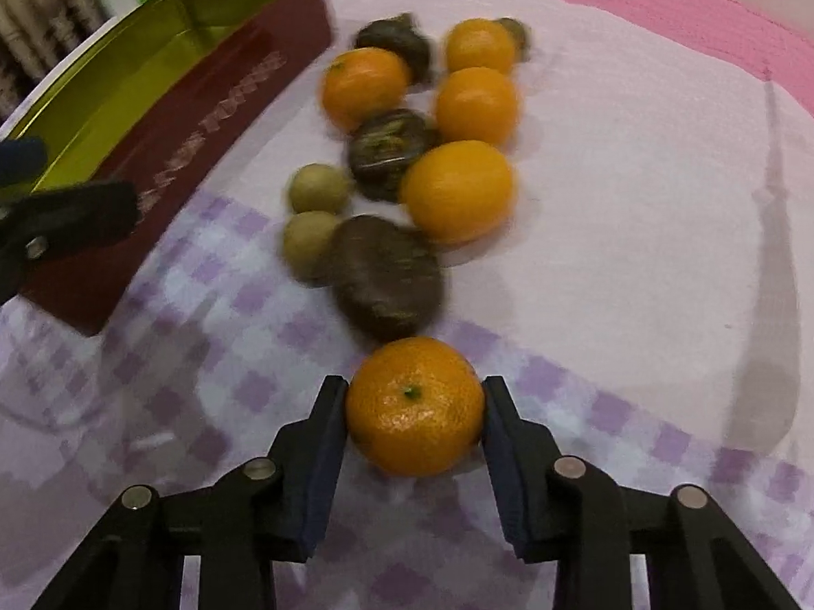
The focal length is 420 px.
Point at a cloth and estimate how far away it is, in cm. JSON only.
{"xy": [696, 234], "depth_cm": 14.6}
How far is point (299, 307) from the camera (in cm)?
15.0
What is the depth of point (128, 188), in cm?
9.7
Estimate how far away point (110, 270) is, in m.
0.153
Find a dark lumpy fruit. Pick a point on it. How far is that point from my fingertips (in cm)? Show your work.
Where the fingertips would meet: pixel (417, 396), depth ≈ 12.9 cm
Dark lumpy fruit: pixel (387, 277), depth ≈ 12.3 cm
Ahead = object depth - fingertip depth = 12.3 - 12.9 = -0.6 cm
Right of the fingertips ≈ -0.9 cm
Down from the fingertips ≈ -3.7 cm
Straight-line distance = √(ahead² + right² + down²) = √((-0.6)² + (-0.9)² + (-3.7)²) = 3.9 cm
